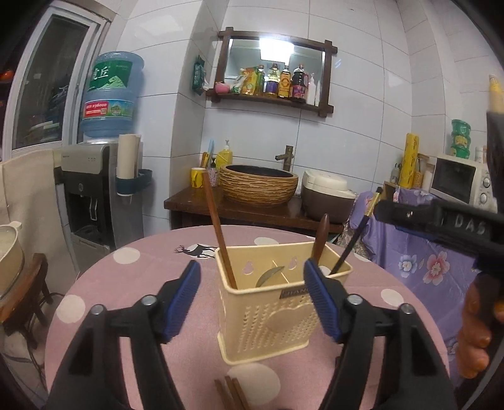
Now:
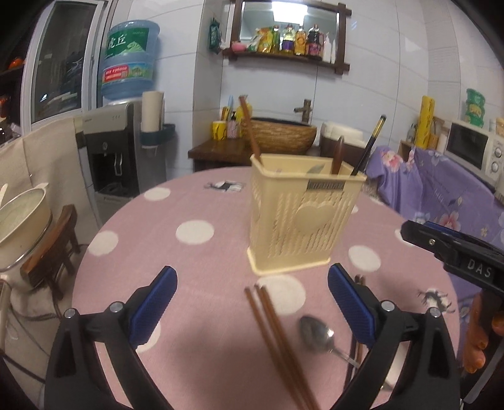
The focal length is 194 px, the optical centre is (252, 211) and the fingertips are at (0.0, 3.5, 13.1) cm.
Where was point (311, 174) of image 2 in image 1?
[283, 285]
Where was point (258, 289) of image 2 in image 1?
[229, 381]
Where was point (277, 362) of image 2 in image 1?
out of view
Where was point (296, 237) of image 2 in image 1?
[268, 335]
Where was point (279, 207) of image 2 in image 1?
[247, 317]
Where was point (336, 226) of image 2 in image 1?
[315, 318]
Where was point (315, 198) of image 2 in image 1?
[290, 303]
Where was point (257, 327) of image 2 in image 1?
out of view
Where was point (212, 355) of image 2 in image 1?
out of view
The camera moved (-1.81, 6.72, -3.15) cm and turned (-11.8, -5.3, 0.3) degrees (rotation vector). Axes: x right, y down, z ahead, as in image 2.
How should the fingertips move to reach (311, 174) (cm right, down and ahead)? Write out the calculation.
Match in image 1: (283, 285)
Lens distortion: small
Without the rotation = (283, 285) rotated by (11.8, 5.3, -0.3) degrees = (300, 243)
Disparity in y = 243 - 174 = 69 px
Pixels from centre = 243 - 211 = 32 px
Depth = (focal length * move down - pixels from centre * move ahead) / disparity = (194 * 6.72 - 32 * (-3.15)) / 69 = (1303.68 - (-100.8)) / 69 = 1404.48 / 69 = 20.4 cm
Right of the camera: about 6.4 cm
Down from the camera: about -4.1 cm
Offset = (right, down, depth) - fingertips = (6.4, -4.1, 20.4) - (0.0, 3.5, 13.1) = (6.4, -7.6, 7.3) cm
Would the fingertips close on that exact spot? no
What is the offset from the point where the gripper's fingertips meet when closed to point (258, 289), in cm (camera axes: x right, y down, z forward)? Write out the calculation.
Match in image 1: (229, 381)
Lens distortion: too large to triangulate
Depth by eye: about 24.2 cm
Right of the camera: about 0.8 cm
Down from the camera: about 10.2 cm
Offset = (right, down, depth) - fingertips = (0.8, 10.2, 24.2) - (0.0, 3.5, 13.1) = (0.8, 6.7, 11.1) cm
Would the fingertips close on that exact spot? no
